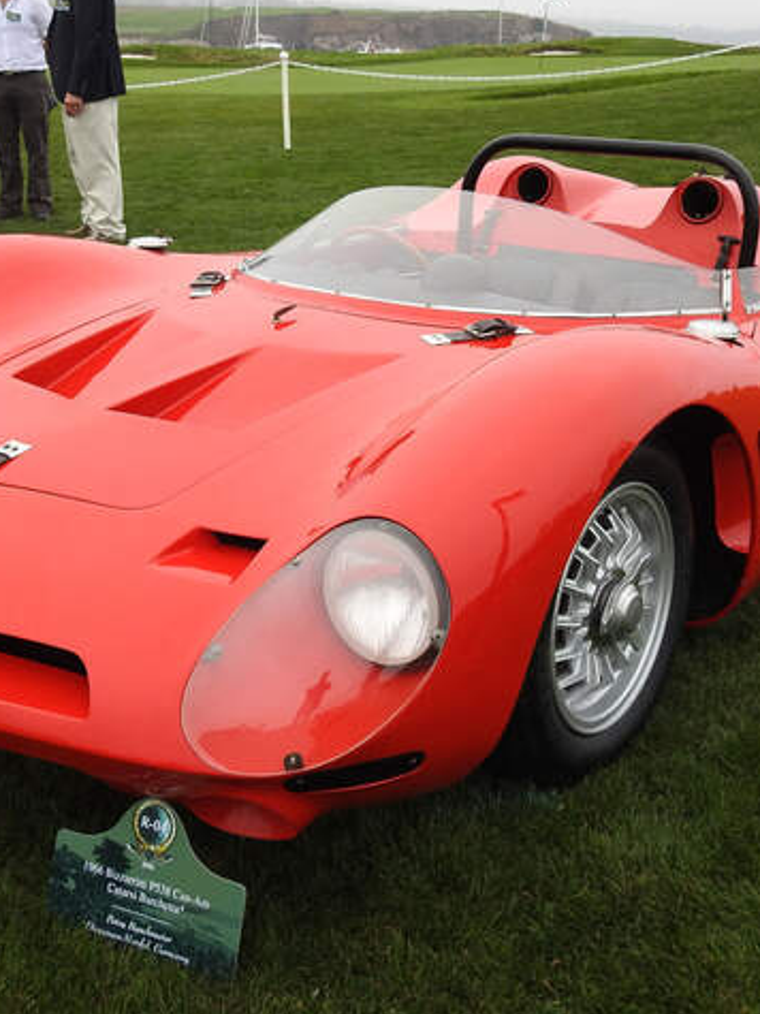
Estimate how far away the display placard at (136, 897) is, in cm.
188.6
